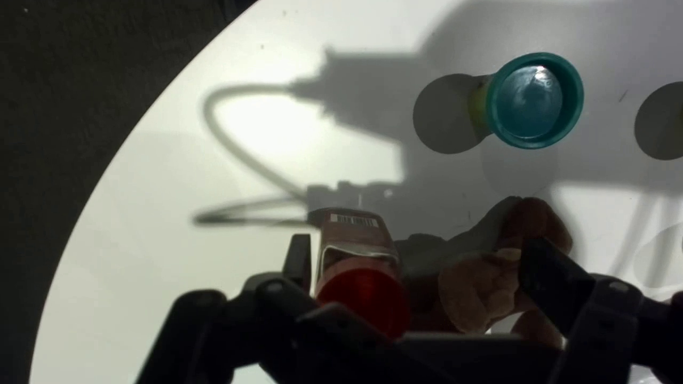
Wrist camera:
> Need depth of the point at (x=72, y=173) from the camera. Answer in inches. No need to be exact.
42
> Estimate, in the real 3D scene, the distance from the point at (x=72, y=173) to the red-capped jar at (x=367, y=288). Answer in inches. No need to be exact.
45
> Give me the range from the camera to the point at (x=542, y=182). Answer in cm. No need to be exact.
28
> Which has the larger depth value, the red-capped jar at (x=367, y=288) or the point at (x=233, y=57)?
point at (x=233, y=57)
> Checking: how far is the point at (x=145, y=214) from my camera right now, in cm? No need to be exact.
28
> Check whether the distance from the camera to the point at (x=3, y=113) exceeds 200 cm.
No
